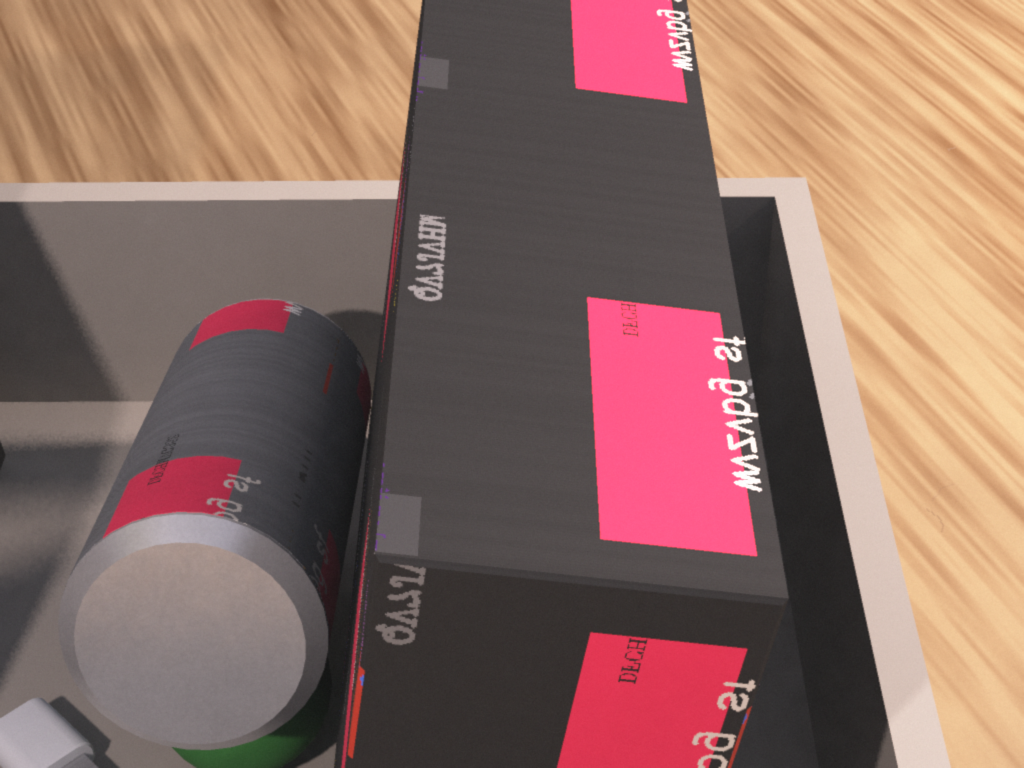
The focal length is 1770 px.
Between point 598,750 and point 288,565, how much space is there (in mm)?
92

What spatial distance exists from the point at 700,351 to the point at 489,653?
68mm

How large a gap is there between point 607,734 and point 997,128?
463 millimetres

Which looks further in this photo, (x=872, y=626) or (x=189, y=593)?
(x=872, y=626)

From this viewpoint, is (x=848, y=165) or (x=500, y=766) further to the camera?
(x=848, y=165)

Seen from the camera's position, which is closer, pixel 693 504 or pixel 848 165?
pixel 693 504

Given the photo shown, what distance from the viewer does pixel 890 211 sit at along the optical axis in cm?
62.7

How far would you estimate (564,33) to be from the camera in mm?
380

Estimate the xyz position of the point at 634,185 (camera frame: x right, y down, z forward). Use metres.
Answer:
(0.023, -0.038, 0.335)

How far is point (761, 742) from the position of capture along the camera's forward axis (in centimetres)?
43.3

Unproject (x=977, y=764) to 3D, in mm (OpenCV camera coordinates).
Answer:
(113, 93, 431)

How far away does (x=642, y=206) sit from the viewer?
0.329m

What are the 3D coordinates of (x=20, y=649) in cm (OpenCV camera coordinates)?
(-12.8, 6.9, 46.0)

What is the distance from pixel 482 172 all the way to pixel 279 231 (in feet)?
0.600

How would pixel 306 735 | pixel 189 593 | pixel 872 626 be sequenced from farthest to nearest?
1. pixel 306 735
2. pixel 872 626
3. pixel 189 593

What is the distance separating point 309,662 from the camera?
34.7cm

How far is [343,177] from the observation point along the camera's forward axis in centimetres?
64.9

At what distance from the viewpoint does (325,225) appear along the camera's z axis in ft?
1.646

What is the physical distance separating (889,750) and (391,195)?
0.739 ft

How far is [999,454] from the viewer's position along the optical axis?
522 millimetres

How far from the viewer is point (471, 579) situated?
249 mm

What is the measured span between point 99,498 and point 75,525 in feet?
0.040

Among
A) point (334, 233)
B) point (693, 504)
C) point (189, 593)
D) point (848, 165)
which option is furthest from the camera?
point (848, 165)
